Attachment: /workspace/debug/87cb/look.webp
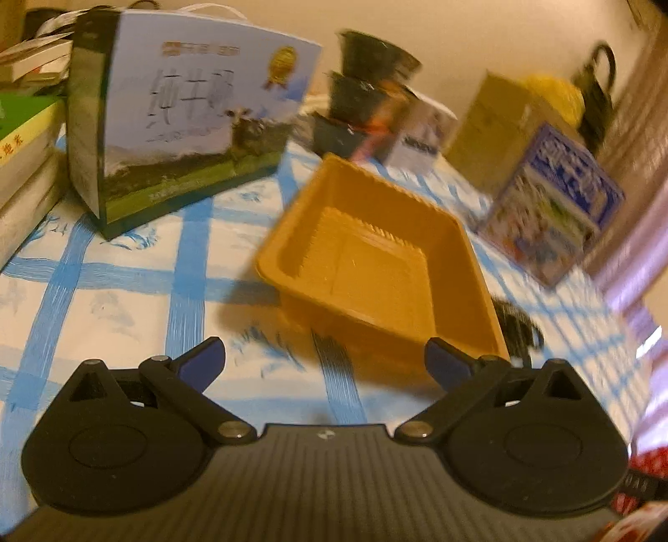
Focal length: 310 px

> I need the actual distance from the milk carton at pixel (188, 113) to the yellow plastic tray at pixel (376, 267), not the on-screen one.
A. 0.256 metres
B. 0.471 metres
A.
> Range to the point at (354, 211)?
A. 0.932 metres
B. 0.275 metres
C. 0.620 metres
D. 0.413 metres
D.
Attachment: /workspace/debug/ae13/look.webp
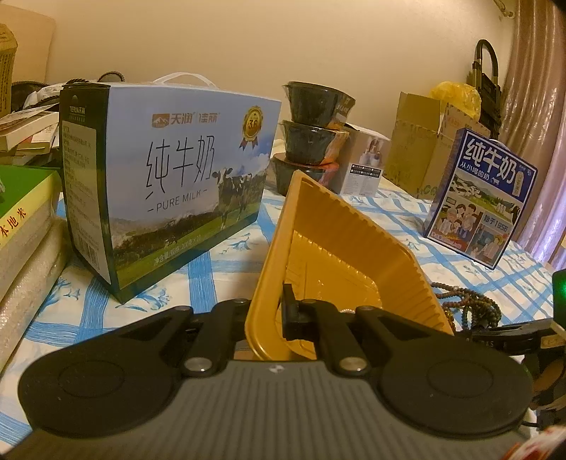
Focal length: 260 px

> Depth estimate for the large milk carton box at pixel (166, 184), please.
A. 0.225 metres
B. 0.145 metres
A.
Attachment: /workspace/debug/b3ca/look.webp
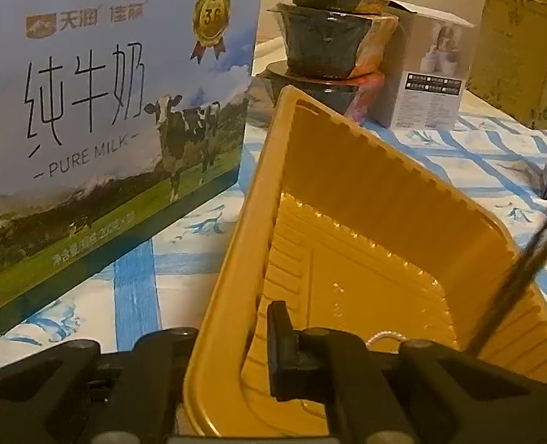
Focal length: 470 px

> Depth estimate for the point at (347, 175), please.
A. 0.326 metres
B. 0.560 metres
A.
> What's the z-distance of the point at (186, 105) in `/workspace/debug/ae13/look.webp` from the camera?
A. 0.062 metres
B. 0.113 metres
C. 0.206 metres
C.
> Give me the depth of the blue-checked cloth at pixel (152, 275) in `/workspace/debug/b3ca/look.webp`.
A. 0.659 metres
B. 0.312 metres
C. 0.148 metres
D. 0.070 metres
B.
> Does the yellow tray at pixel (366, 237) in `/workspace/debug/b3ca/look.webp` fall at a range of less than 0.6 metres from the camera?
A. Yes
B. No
A.
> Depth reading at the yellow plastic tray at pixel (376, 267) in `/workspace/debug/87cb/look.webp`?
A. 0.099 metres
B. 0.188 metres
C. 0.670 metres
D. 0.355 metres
D.
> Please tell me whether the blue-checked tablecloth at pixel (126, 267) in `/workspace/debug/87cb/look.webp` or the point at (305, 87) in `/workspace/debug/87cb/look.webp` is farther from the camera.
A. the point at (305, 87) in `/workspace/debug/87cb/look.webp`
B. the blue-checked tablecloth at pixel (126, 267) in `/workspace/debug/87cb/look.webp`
A.
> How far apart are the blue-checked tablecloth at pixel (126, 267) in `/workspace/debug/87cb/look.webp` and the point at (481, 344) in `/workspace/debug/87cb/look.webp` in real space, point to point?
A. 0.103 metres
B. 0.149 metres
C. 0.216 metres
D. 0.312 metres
D.
